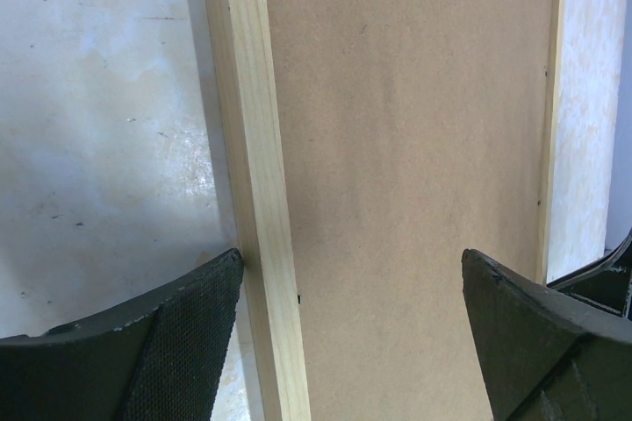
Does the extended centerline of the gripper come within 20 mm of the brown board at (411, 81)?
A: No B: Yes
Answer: A
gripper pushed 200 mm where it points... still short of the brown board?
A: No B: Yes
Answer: A
